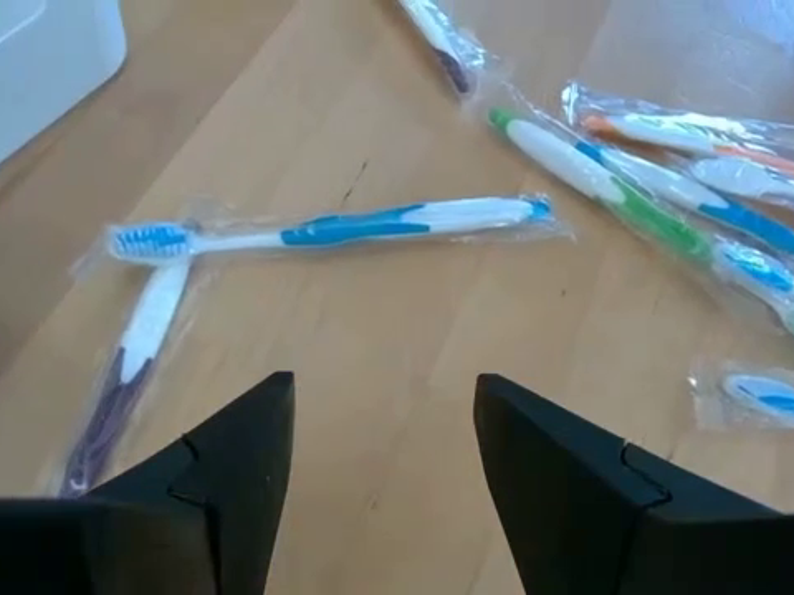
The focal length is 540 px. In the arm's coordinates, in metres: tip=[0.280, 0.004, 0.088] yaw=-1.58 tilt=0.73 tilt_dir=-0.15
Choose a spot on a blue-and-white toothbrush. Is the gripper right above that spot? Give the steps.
Blue-and-white toothbrush: pixel (338, 228)
Spot straight below the gripper: (330, 448)
Offset right in the image: about 0.002 m
Offset up in the image: about 0.084 m
Image right, in the arm's axes = (cos(yaw), sin(yaw)) = (cos(-1.58), sin(-1.58)) = (-0.009, -1.000)
Image up, in the arm's axes = (-sin(yaw), cos(yaw)) = (1.000, -0.009)
Move = offset right * image right + offset up * image up = 0.002 * (-0.009, -1.000) + 0.084 * (1.000, -0.009) = (0.084, -0.003) m
New position = tip + move = (0.280, 0.004) + (0.084, -0.003) = (0.364, 0.001) m
Length of the move = sqrt(0.084^2 + (-0.003)^2) = 0.084 m
Lined up (within 0.02 m)? 0.084 >= 0.02, so no
